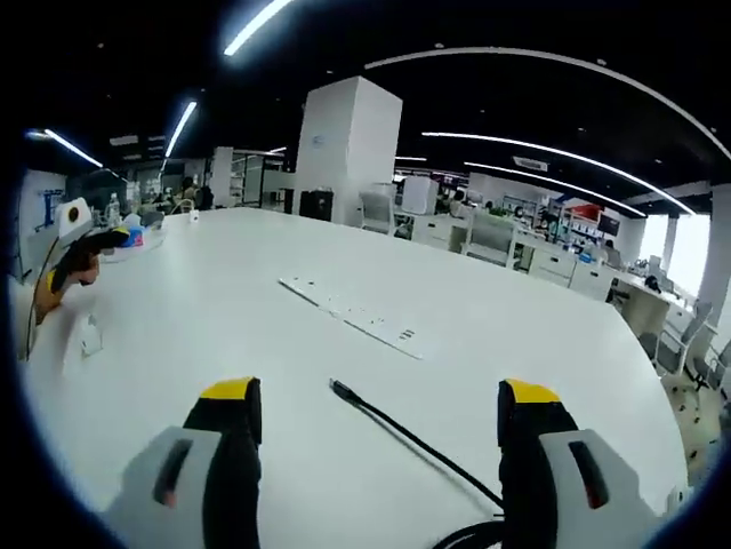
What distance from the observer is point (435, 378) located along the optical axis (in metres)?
0.237

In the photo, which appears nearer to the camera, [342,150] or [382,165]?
[342,150]

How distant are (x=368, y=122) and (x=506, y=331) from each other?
3.205m

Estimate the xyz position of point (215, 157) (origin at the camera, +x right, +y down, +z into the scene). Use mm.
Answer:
(-4052, -3015, 4398)

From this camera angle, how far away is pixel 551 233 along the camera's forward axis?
4197 millimetres

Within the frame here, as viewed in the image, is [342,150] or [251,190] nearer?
[342,150]

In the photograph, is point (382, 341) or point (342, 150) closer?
point (382, 341)

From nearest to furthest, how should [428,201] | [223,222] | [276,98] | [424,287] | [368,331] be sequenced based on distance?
[368,331] < [424,287] < [223,222] < [428,201] < [276,98]

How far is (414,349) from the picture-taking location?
282 mm

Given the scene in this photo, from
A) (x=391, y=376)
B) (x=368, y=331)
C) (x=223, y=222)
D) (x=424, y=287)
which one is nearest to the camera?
(x=391, y=376)

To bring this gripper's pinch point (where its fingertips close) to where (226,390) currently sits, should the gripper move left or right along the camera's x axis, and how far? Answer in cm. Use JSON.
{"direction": "left", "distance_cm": 7.7}

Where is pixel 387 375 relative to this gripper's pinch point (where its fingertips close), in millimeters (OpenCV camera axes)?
(-2, 44, 108)

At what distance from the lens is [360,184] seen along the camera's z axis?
2.951 metres

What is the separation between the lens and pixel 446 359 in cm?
26.9

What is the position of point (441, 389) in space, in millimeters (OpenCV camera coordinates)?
(63, 112, 221)

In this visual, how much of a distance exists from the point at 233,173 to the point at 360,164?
419.7 centimetres

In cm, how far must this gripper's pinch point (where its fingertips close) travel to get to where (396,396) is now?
9.8

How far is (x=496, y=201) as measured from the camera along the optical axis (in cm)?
489.3

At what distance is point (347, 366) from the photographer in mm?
242

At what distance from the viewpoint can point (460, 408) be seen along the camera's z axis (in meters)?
0.196

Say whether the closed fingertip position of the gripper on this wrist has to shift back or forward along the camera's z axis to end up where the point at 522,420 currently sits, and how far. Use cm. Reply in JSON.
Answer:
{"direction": "back", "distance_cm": 6.1}

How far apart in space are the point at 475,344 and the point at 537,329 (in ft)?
0.499

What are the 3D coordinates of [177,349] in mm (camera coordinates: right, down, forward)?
(-236, 82, 200)

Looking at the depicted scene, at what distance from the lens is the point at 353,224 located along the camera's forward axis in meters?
3.041

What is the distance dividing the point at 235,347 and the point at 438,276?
45.0 cm

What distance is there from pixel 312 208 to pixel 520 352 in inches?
114.96

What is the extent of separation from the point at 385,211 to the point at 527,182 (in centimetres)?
437.2
